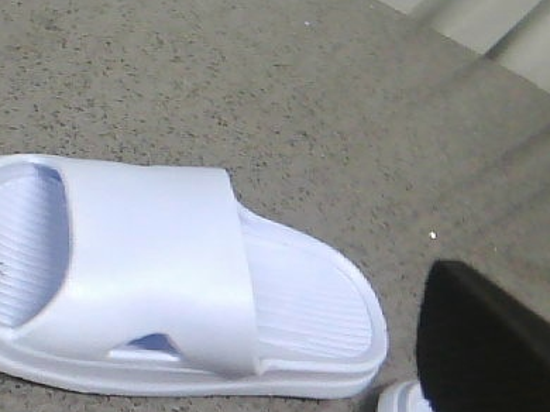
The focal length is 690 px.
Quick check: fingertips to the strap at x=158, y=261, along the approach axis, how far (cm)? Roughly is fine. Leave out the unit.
13
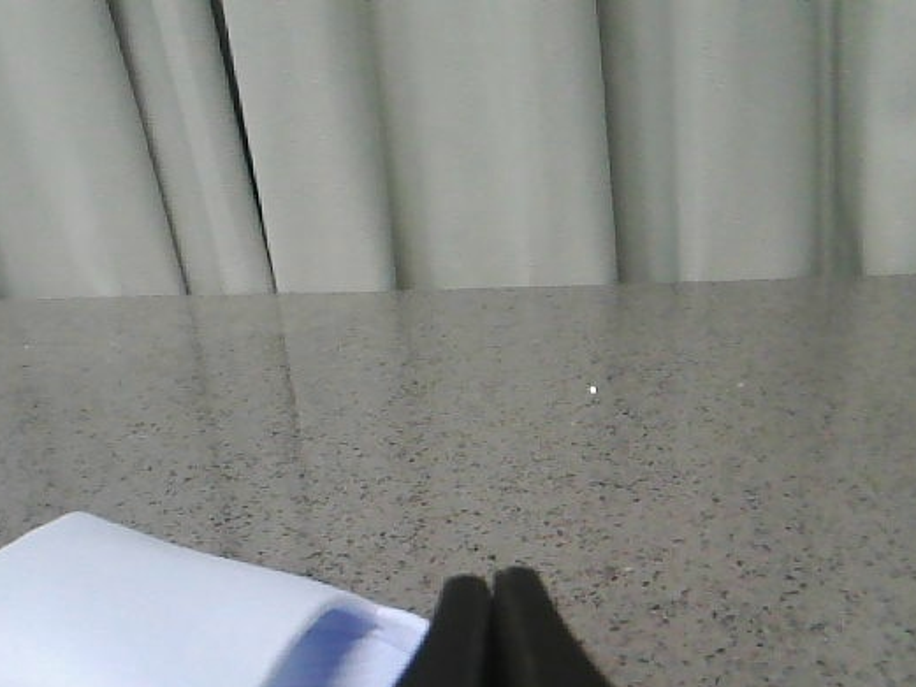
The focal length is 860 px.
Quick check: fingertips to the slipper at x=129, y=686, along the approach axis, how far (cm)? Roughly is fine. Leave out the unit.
6
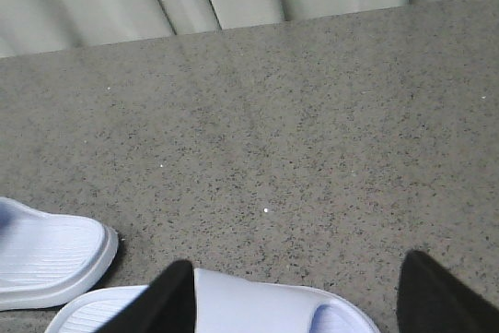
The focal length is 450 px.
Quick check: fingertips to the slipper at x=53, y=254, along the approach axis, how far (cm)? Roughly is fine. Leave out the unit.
24
